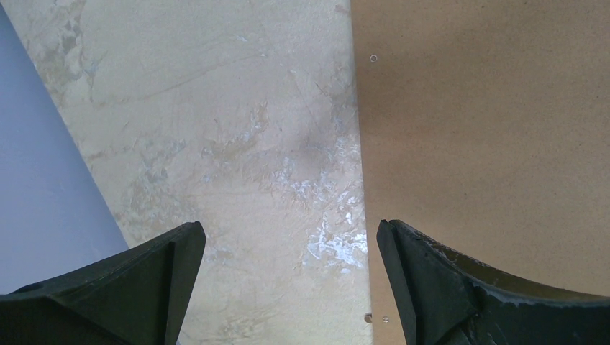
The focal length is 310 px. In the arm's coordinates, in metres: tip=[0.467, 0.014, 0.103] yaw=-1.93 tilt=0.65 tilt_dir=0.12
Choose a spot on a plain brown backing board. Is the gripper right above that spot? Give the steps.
Plain brown backing board: pixel (483, 84)
Where the gripper would land: (336, 181)
Gap right in the image ≈ 0.087 m
Gap up in the image ≈ 0.068 m
Image right, in the arm's axes = (cos(yaw), sin(yaw)) = (cos(-1.93), sin(-1.93)) = (-0.352, -0.936)
Image up, in the arm's axes = (-sin(yaw), cos(yaw)) = (0.936, -0.352)
Move = gap right × image right + gap up × image up = 0.087 × (-0.352, -0.936) + 0.068 × (0.936, -0.352) = (0.033, -0.105) m
Target = tip + move = (0.467, 0.014) + (0.033, -0.105) = (0.500, -0.091) m
Length of the move = √(0.033² + (-0.105)²) = 0.110 m
Lined up (within 0.02 m)? 0.110 ≥ 0.02, so no
